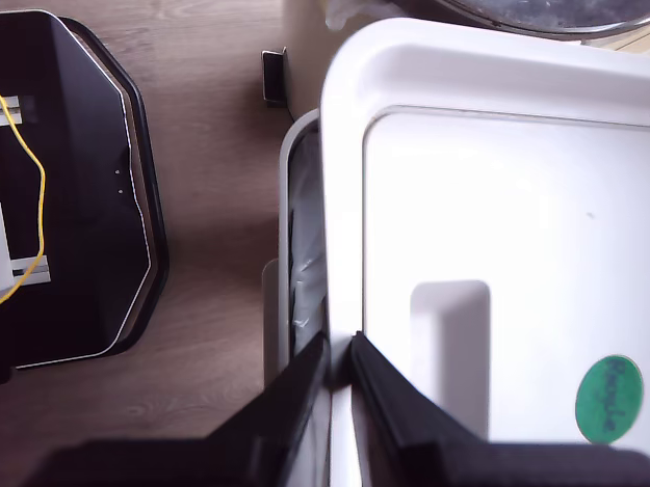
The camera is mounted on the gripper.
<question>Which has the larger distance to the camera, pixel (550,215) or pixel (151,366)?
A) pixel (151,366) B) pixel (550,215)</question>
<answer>A</answer>
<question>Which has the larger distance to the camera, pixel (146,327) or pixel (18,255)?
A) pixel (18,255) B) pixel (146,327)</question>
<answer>B</answer>
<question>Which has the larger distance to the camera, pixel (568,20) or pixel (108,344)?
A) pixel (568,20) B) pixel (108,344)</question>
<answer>B</answer>
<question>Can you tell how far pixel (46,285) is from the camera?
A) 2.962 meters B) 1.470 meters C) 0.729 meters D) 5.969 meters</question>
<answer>C</answer>
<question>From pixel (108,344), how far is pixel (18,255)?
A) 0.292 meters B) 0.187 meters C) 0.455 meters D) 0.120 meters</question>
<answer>B</answer>
